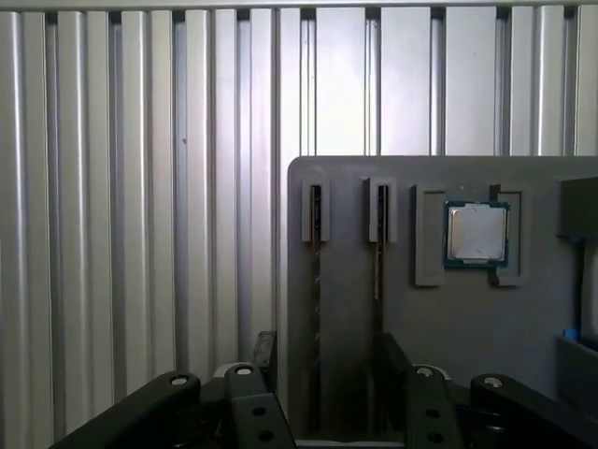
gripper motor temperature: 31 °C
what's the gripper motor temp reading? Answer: The gripper motor is reading 31 °C.
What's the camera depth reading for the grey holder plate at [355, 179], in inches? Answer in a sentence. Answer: In this image, the depth of the grey holder plate at [355, 179] is roughly 8.5 in.
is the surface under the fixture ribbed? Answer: Yes, it's ribbed metal.
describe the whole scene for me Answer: A grey plastic fixture sits on a ribbed silver metal surface, holding a square processor chip and thin boards in two narrow upright slots. Black gripper fingers reach in from the bottom edge of the view. Part of a darker raised structure with bits of blue shows at the right edge.
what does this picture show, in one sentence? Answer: A wrist-camera view of a black gripper over a grey fixture holding computer parts, on a ribbed metal surface.
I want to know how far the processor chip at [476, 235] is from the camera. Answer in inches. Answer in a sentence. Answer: The distance from the camera to the processor chip at [476, 235] is 8.0 in.
